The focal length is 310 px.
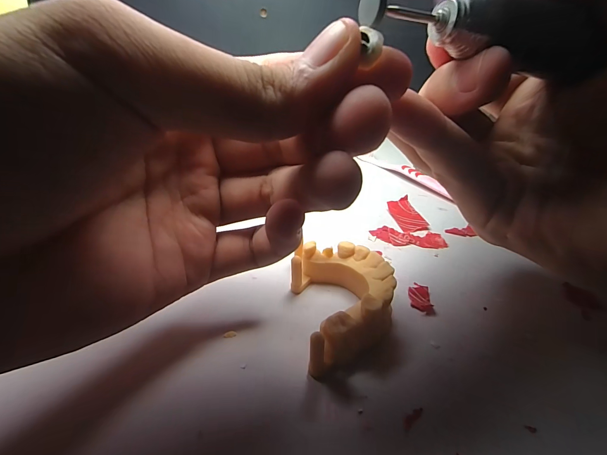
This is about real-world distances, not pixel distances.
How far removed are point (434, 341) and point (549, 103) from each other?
0.348ft

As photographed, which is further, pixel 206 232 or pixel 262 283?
pixel 262 283

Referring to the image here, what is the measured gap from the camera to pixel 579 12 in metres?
0.099

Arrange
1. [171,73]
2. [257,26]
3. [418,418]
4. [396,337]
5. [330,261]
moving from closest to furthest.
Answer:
[171,73]
[418,418]
[396,337]
[330,261]
[257,26]

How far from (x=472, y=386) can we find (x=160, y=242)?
11.7 centimetres

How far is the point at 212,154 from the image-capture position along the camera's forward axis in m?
0.109

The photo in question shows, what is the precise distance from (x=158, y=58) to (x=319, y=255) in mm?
104

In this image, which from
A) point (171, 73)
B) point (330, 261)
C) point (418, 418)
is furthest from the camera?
point (330, 261)

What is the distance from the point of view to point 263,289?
149 millimetres

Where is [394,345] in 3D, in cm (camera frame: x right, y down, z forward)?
(3.5, 4.7, 12.0)

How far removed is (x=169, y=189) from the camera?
105 mm

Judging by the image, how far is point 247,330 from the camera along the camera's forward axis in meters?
0.127

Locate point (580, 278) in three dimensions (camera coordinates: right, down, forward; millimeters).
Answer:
(92, 17, 104)

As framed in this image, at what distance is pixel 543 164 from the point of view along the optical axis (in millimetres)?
123

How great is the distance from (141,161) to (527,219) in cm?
12.8

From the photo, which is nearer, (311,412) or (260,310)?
(311,412)

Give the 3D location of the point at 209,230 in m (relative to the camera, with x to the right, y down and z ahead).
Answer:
(-0.034, 0.001, 0.110)

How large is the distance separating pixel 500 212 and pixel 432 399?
6.9 centimetres

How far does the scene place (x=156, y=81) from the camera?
0.204ft

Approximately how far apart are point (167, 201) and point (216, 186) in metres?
0.017

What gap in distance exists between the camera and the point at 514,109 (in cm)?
13.3

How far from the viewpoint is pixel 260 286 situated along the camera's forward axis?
151 millimetres

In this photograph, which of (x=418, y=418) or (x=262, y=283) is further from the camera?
(x=262, y=283)
